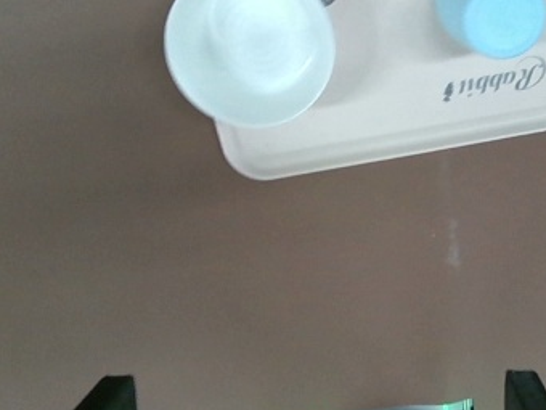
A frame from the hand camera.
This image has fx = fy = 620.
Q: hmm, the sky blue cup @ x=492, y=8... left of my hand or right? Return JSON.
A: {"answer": "right"}
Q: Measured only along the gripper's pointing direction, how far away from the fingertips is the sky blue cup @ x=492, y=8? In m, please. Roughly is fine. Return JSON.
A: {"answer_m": 0.25}
